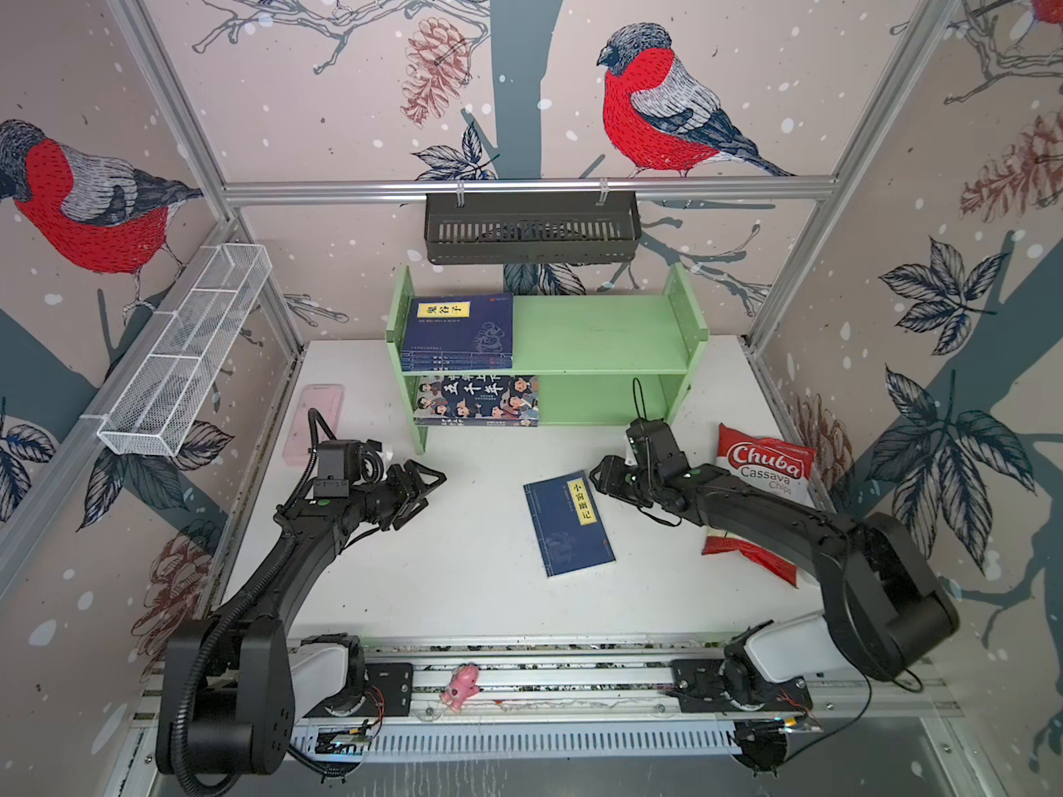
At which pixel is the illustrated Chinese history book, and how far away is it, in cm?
(440, 400), 92.3 cm
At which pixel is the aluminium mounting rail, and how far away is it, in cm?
(618, 683), 75.9 cm
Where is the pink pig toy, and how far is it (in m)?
(464, 685), 0.733 m
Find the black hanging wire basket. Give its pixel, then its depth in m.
(477, 228), 1.077 m
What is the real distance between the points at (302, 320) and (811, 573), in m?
1.15
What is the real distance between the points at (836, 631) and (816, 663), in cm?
10.1
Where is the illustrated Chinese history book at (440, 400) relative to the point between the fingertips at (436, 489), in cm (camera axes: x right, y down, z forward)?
-0.1, -15.5, 7.2
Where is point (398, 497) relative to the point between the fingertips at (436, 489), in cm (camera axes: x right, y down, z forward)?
-4.6, -0.8, -9.4
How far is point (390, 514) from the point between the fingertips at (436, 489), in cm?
10.9
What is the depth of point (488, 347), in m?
0.81
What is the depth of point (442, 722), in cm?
71.8
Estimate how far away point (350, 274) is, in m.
1.11
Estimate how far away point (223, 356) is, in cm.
78.8
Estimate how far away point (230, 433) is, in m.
1.00
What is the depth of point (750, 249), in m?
1.07
